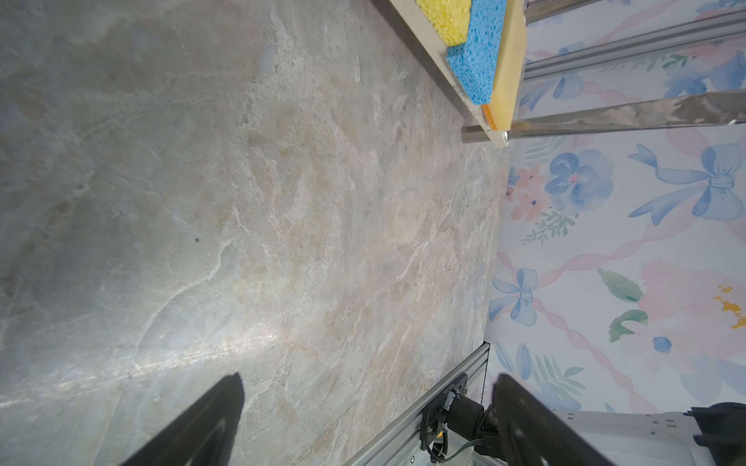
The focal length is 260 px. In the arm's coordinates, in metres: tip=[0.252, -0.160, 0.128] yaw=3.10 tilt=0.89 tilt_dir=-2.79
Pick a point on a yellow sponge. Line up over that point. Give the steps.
Yellow sponge: at (452, 16)
Going straight down, the gripper lands at: (226, 301)
Gap right in the picture ≈ 0.137 m
Gap up in the picture ≈ 0.183 m
Picture right, in the arm's axes = (cos(yaw), sin(yaw)) = (cos(3.10), sin(3.10)) = (-0.999, 0.042)
Picture up, in the arm's axes = (-sin(yaw), cos(yaw)) = (-0.042, -0.999)
Move = gap right × picture right + gap up × picture up = 0.137 × (-0.999, 0.042) + 0.183 × (-0.042, -0.999) = (-0.145, -0.177) m
Target = tip + move = (0.252, -0.160) + (-0.145, -0.177) = (0.107, -0.337) m
Distance to move = √((-0.145)² + (-0.177)²) = 0.229 m
Already lined up (within 0.02 m)? 0.229 ≥ 0.02, so no
